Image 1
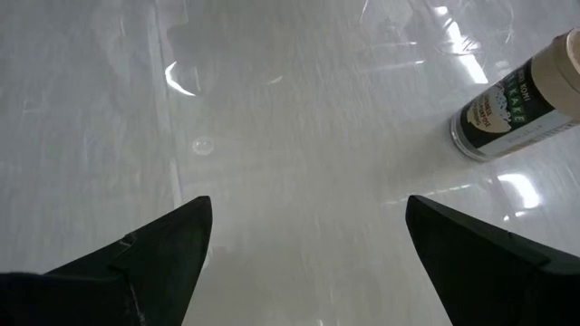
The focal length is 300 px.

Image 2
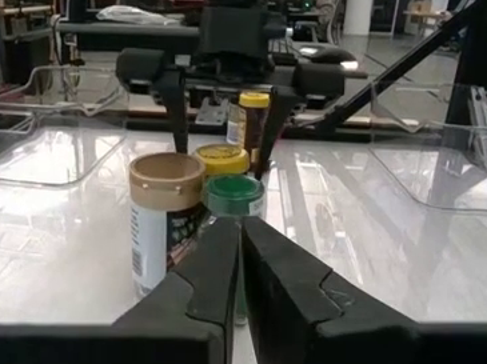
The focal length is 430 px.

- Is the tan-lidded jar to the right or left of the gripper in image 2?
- left
